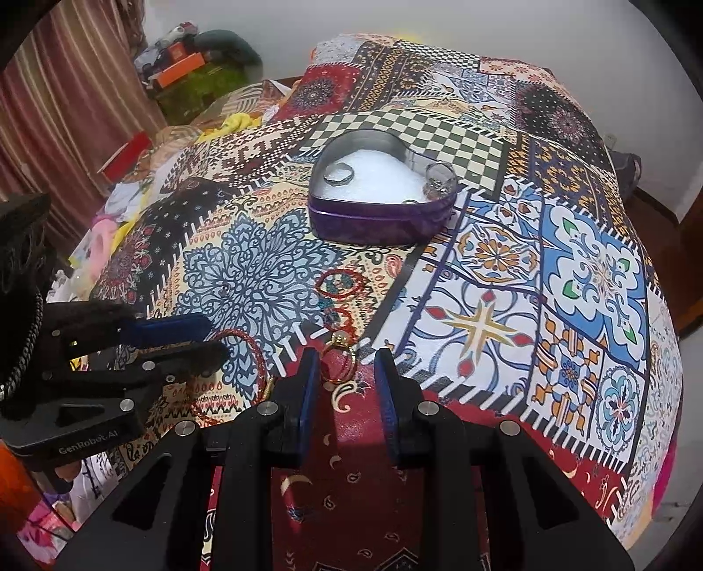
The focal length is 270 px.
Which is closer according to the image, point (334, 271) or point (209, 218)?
point (334, 271)

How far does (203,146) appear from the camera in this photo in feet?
1.029

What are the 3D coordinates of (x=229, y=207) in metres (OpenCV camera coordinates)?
(-0.096, -0.071, 0.209)

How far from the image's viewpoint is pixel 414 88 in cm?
41.8

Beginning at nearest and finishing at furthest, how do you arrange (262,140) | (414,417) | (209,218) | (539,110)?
(414,417) → (209,218) → (262,140) → (539,110)

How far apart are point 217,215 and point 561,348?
0.262 meters

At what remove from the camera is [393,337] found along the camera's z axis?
5.10 inches

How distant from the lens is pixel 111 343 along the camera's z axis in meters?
0.120

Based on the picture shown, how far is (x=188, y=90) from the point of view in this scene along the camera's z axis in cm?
102.1

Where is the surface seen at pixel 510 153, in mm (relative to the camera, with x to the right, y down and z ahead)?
(173, -141, 215)

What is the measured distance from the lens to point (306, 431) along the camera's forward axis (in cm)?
7.4

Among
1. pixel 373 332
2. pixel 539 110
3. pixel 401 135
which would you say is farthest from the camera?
pixel 539 110

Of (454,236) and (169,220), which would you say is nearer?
(454,236)

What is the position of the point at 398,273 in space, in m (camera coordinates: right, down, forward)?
(0.032, -0.010, 0.153)

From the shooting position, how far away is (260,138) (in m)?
0.280

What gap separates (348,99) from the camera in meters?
0.470

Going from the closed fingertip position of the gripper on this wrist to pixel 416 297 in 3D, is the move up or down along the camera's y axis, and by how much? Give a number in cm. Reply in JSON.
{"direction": "up", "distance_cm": 3.3}

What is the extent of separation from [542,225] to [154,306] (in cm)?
32.4

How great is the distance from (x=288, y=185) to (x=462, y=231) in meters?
0.150

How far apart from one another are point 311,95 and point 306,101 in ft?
0.068

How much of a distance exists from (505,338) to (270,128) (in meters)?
0.328

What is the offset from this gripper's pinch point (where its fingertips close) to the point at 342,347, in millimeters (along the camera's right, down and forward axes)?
(-1, -8, 3)

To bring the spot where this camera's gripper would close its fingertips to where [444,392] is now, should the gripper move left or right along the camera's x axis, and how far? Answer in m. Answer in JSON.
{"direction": "right", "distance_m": 0.044}

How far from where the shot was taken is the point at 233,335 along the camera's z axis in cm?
14.9

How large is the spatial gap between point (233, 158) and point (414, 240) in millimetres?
241

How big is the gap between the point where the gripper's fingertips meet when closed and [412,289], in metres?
0.055

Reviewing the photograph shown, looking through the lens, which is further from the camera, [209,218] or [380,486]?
[209,218]
